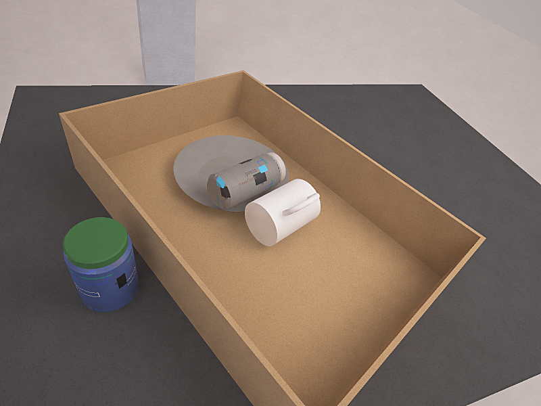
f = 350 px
point-to-point distance the jar at [245, 180]–the mug at [278, 214] (millimeters): 89
the mug at [278, 214] z-depth (millimeters): 557
direct distance the spot at [330, 361]–the spot at [161, 79] (millimeters): 1947
the spot at [149, 221] depth estimate (millimeters): 453
